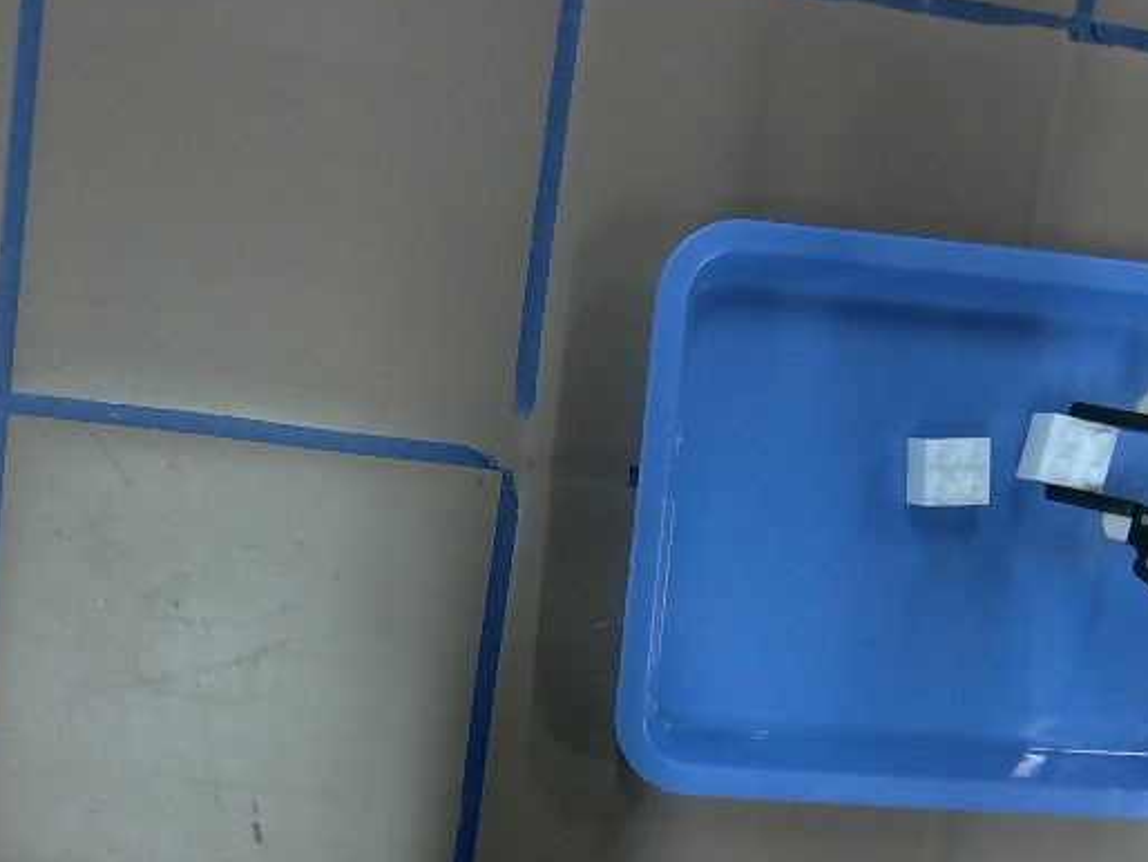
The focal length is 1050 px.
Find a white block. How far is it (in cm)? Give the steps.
Location: (945, 470)
Endpoints: (949, 438), (949, 505)
Size in the image = 505 - 438 = 67 px
Physical size: about 3.1 cm
Depth = focal length * physical size / size in the image = 1050 * 3.1 / 67 = 48.6 cm
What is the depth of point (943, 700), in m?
0.50
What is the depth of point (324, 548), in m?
0.48
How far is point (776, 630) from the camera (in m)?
0.49
